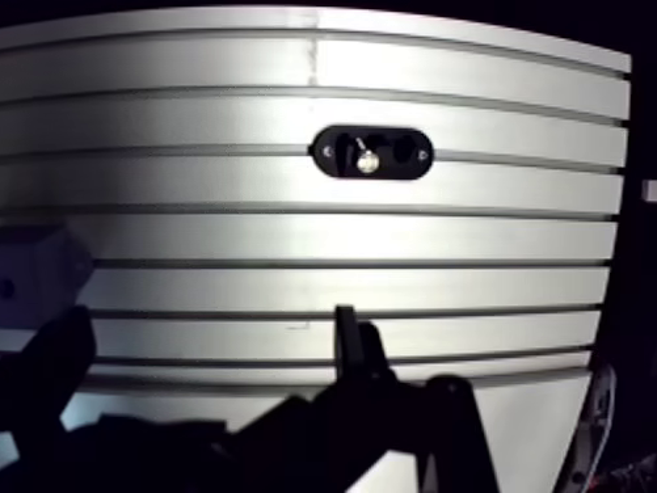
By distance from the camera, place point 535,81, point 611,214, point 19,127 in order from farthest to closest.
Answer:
point 611,214
point 535,81
point 19,127

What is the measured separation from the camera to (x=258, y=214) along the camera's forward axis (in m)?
0.430

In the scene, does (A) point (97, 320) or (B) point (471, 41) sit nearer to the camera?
(B) point (471, 41)

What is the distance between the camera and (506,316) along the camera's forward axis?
1.596 feet

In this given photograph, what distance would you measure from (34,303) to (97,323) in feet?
0.296

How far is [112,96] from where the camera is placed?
15.40 inches

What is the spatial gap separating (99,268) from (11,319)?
9.9 cm

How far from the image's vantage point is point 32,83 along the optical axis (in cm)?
37.3

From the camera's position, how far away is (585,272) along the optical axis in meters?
0.485

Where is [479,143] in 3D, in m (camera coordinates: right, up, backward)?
(0.137, 0.093, -0.435)

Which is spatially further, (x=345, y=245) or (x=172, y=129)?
(x=345, y=245)

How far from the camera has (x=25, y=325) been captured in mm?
357

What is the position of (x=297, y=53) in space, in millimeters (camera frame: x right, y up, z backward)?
(-25, 161, -397)

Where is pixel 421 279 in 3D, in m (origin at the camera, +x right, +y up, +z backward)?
(0.087, -0.031, -0.464)

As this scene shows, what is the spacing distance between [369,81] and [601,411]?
1.504ft

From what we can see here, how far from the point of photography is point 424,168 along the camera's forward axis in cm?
42.3

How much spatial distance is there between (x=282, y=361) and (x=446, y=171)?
0.235m

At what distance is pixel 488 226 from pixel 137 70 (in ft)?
1.131

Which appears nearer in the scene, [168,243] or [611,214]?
[168,243]

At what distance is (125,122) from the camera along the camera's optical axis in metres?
0.395

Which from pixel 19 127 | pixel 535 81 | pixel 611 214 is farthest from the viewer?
pixel 611 214

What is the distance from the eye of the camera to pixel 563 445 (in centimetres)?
52.9

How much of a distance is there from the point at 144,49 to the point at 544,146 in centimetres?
37.2
